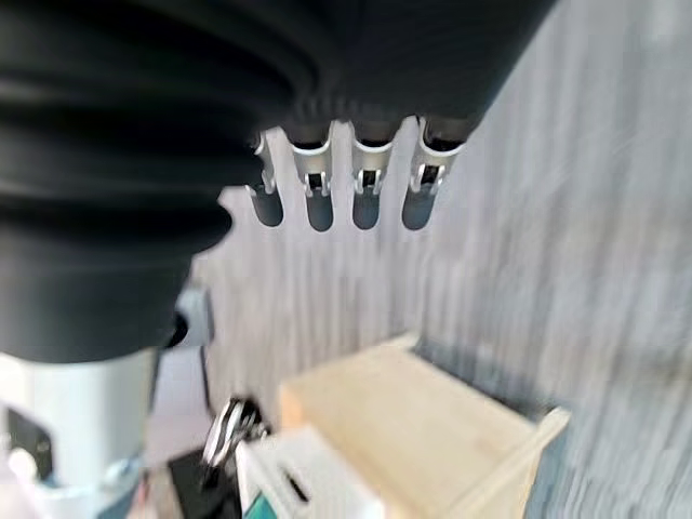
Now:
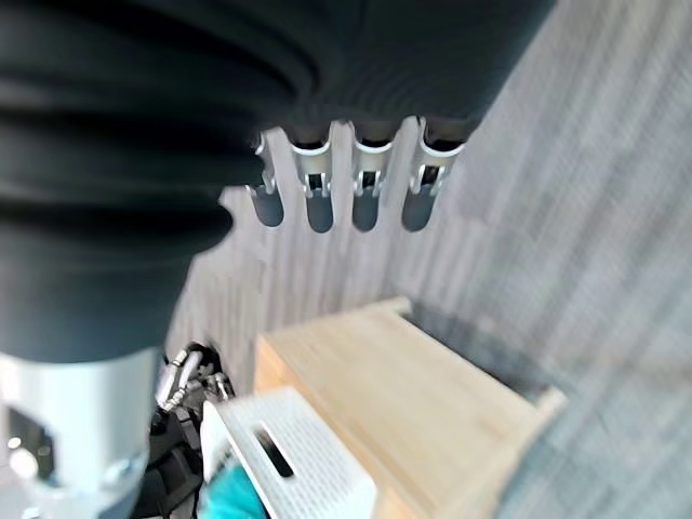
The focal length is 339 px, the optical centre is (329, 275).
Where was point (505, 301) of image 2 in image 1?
[499, 328]
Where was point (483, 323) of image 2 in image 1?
[483, 350]
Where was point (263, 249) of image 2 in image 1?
[286, 301]
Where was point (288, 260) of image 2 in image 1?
[308, 309]
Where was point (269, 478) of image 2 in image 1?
[291, 505]
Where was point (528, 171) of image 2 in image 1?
[494, 213]
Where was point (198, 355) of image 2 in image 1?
[240, 406]
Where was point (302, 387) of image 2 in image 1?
[318, 425]
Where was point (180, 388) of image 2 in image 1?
[226, 441]
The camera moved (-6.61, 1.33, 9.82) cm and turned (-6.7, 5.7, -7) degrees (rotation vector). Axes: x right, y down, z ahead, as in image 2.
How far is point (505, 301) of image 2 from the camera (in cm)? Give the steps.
Same point in image 1: (499, 328)
Lens distortion: small
Without the rotation = (499, 328) rotated by (6.7, -5.7, 7) degrees = (452, 304)
Disparity in x = 452 - 505 = -53 px
Pixels from centre = 452 - 329 = 123 px
Depth = (focal length * move right - pixels from centre * move ahead) / disparity = (339 * (-6.61) - 123 * 9.82) / (-53) = (-2240.79 - 1207.86) / (-53) = -3448.65 / (-53) = 65.1 cm
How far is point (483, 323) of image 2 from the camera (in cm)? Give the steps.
Same point in image 1: (483, 350)
Lens distortion: small
Without the rotation = (483, 350) rotated by (6.7, -5.7, 7) degrees = (434, 322)
Disparity in x = 434 - 483 = -49 px
Pixels from centre = 434 - 329 = 105 px
Depth = (focal length * move right - pixels from centre * move ahead) / disparity = (339 * (-6.61) - 105 * 9.82) / (-49) = (-2240.79 - 1031.1) / (-49) = -3271.89 / (-49) = 66.8 cm
